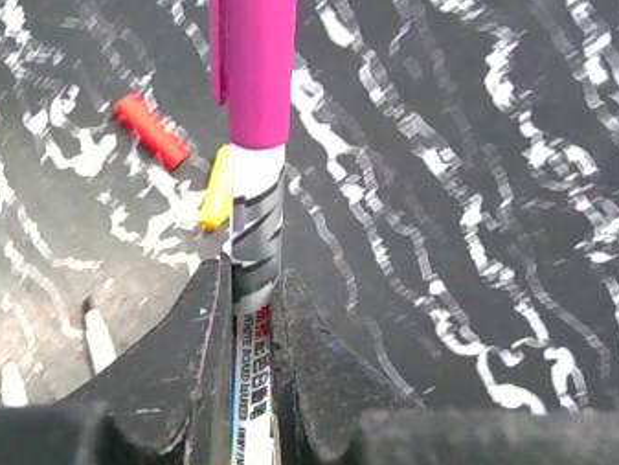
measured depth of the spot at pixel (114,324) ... 0.315 m.
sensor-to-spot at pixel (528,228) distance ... 0.456 m.
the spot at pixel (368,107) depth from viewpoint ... 0.428 m.
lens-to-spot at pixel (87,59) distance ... 0.352 m.
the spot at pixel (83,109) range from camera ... 0.341 m.
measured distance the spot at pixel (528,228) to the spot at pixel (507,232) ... 0.018 m.
